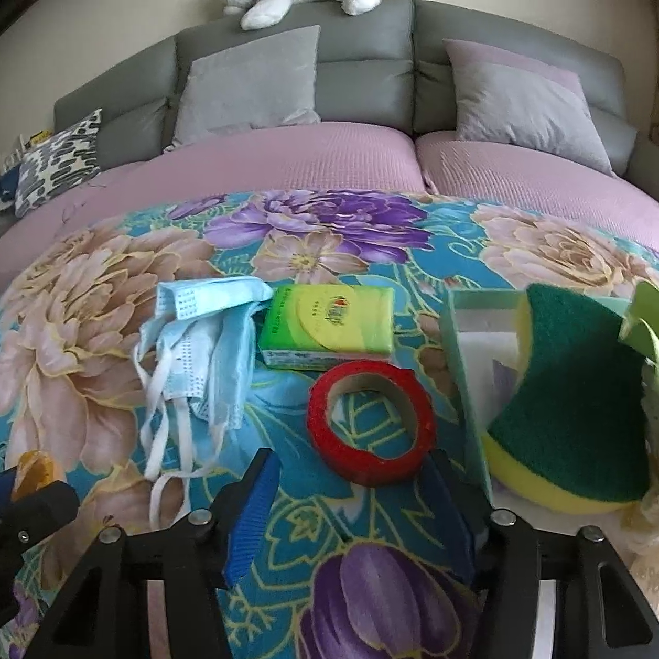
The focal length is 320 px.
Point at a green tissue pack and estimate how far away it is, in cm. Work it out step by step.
Position in the image: (317, 327)
Edges: (262, 327), (392, 327)
Size in the image = 392 - 262 = 130 px
Real size ≈ 6.3 cm
Distance = focal length * real size / size in the image = 320 * 6.3 / 130 = 15.5 cm
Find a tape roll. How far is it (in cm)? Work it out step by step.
Position in the image: (361, 467)
Edges: (306, 423), (434, 423)
Size in the image = 434 - 306 = 128 px
Real size ≈ 5.3 cm
Distance = focal length * real size / size in the image = 320 * 5.3 / 128 = 13.2 cm
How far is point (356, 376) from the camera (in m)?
0.144
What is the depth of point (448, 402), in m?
0.148
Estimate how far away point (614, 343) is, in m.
0.104
